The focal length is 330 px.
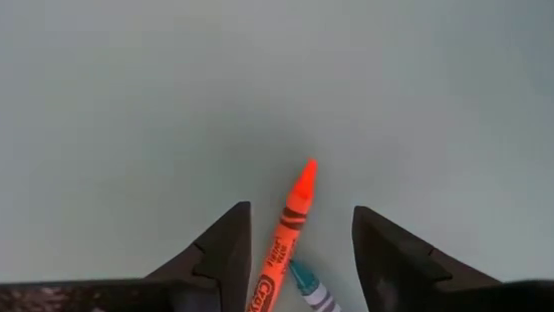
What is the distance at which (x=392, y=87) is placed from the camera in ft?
0.388

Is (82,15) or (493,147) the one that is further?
(493,147)

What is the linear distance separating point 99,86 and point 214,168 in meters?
0.045

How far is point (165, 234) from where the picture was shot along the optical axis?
11.5 centimetres

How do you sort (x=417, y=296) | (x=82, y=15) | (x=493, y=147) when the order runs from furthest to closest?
1. (x=493, y=147)
2. (x=82, y=15)
3. (x=417, y=296)

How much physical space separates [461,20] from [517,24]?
0.074 feet

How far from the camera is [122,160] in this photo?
11.0 centimetres

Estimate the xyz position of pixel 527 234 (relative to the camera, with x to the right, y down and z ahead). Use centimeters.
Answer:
(10.3, 3.2, 13.3)

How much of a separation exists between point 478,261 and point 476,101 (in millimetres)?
64

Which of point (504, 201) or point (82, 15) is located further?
point (504, 201)

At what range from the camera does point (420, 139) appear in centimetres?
12.2

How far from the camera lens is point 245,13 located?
4.28 inches

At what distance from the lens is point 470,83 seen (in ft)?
0.399

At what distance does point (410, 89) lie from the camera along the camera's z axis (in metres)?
0.119

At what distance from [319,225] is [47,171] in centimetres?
9.6

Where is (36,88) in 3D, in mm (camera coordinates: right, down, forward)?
(-77, -22, 104)

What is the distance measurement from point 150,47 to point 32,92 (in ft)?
0.131

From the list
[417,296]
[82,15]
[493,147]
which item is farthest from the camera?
[493,147]

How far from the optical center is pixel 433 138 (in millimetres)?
123

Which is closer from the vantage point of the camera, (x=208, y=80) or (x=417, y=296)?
(x=417, y=296)

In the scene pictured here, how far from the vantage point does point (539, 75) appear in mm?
125

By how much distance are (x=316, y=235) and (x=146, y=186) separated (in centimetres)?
6.4

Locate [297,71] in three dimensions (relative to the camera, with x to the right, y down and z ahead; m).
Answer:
(0.007, -0.029, 0.113)
